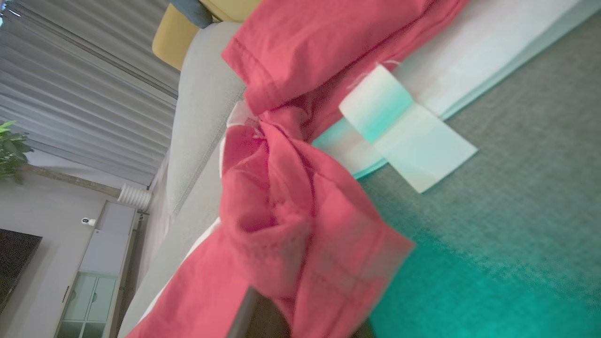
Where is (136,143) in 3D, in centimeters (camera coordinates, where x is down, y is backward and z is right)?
(-66.2, -340.5, -244.7)

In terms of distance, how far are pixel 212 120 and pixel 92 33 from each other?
3.46 metres

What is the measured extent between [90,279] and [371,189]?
273.4cm

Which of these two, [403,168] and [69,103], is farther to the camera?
[69,103]

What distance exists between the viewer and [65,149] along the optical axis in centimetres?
310.5

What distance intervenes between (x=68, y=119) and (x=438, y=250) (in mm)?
4330

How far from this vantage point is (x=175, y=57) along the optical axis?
233.8cm

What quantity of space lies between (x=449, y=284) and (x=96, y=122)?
4.23 meters

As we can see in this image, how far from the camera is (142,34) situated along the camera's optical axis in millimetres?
2753

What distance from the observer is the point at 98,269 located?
2044 millimetres

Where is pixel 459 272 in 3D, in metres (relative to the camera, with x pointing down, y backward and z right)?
(0.028, -0.075, 0.052)

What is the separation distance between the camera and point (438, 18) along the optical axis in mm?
100

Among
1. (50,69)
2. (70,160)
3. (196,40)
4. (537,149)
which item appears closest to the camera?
(537,149)

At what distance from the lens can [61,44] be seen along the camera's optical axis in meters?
2.52

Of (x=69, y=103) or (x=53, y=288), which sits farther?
(x=69, y=103)

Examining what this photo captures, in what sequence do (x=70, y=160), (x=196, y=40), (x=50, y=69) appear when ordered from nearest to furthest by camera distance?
(x=196, y=40), (x=50, y=69), (x=70, y=160)

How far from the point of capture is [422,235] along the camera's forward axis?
8.6cm

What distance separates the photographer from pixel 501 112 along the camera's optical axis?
0.259 ft

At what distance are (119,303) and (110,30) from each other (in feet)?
9.94

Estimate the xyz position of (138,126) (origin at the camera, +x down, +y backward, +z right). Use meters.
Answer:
(-0.878, -3.291, -2.348)

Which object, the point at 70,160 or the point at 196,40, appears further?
the point at 70,160

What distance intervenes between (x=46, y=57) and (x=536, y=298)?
13.877 feet

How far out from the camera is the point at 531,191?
0.07m
